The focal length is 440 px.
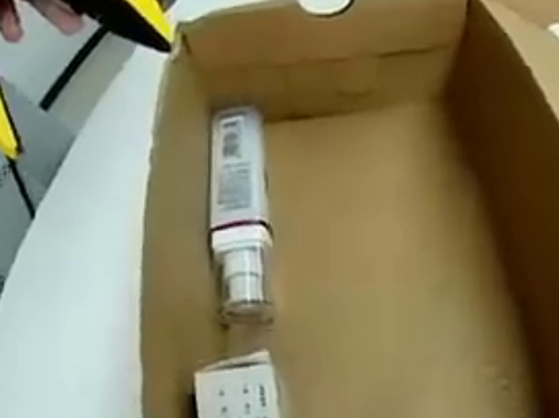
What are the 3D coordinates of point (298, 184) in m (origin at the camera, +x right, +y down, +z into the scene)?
(0.010, -0.014, 0.245)

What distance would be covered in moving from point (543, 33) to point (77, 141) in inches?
12.65

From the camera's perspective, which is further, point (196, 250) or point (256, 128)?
point (256, 128)

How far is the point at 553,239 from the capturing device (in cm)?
15.2

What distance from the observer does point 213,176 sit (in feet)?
0.73

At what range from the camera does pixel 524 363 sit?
6.75 inches

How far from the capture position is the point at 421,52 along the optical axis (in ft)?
0.74

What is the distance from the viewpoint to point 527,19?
202 millimetres

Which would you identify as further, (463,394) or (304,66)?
(304,66)

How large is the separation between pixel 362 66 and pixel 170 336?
17.7cm

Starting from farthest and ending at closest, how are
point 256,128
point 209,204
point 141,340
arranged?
point 256,128
point 209,204
point 141,340

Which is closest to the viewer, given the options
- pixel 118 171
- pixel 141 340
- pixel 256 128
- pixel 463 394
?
pixel 141 340

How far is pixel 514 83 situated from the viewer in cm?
16.8

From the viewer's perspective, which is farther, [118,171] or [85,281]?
[118,171]

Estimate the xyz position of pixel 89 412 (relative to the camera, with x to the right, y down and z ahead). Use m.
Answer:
(-0.106, 0.103, 0.199)

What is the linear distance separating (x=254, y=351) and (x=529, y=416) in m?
0.14

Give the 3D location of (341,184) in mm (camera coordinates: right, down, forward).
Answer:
(34, -14, 240)

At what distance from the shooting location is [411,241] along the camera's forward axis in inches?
8.47

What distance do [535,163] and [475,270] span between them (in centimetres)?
6.6

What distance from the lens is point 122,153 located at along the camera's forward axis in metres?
0.29

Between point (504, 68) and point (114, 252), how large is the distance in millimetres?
231

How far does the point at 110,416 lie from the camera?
19.6cm

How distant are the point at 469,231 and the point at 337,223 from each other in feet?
0.23
